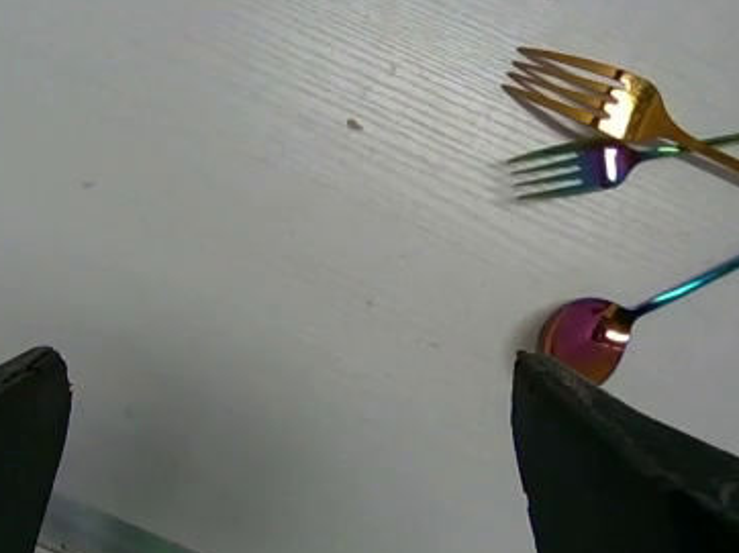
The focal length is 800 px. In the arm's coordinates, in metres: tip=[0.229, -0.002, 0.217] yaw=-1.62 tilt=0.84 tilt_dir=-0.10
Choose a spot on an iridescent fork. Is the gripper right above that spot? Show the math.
Iridescent fork: at (578, 166)
Where the gripper would land: (281, 297)
Error right in the picture ≈ 0.130 m
Error up in the picture ≈ 0.058 m
Picture right, in the arm's axes = (cos(yaw), sin(yaw)) = (cos(-1.62), sin(-1.62)) = (-0.049, -0.999)
Picture up, in the arm's axes = (-sin(yaw), cos(yaw)) = (0.999, -0.049)
Move = error right × picture right + error up × picture up = 0.130 × (-0.049, -0.999) + 0.058 × (0.999, -0.049) = (0.052, -0.133) m
New position = tip + move = (0.229, -0.002) + (0.052, -0.133) = (0.281, -0.135) m
Length of the move = √(0.052² + (-0.133)²) = 0.143 m
Lined up (within 0.02 m)? 0.143 ≥ 0.02, so no
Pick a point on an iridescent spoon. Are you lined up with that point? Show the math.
Iridescent spoon: at (586, 329)
Where the gripper would land: (281, 297)
Error right in the picture ≈ 0.131 m
Error up in the picture ≈ -0.012 m
Picture right, in the arm's axes = (cos(yaw), sin(yaw)) = (cos(-1.62), sin(-1.62)) = (-0.049, -0.999)
Picture up, in the arm's axes = (-sin(yaw), cos(yaw)) = (0.999, -0.049)
Move = error right × picture right + error up × picture up = 0.131 × (-0.049, -0.999) + (-0.012) × (0.999, -0.049) = (-0.018, -0.130) m
New position = tip + move = (0.229, -0.002) + (-0.018, -0.130) = (0.211, -0.132) m
Length of the move = √((-0.018)² + (-0.130)²) = 0.131 m
Lined up (within 0.02 m)? 0.131 ≥ 0.02, so no
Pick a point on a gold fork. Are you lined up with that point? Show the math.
Gold fork: at (658, 129)
Where the gripper would land: (281, 297)
Error right in the picture ≈ 0.160 m
Error up in the picture ≈ 0.074 m
Picture right, in the arm's axes = (cos(yaw), sin(yaw)) = (cos(-1.62), sin(-1.62)) = (-0.049, -0.999)
Picture up, in the arm's axes = (-sin(yaw), cos(yaw)) = (0.999, -0.049)
Move = error right × picture right + error up × picture up = 0.160 × (-0.049, -0.999) + 0.074 × (0.999, -0.049) = (0.066, -0.163) m
New position = tip + move = (0.229, -0.002) + (0.066, -0.163) = (0.295, -0.165) m
Length of the move = √(0.066² + (-0.163)²) = 0.176 m
Lined up (within 0.02 m)? 0.176 ≥ 0.02, so no
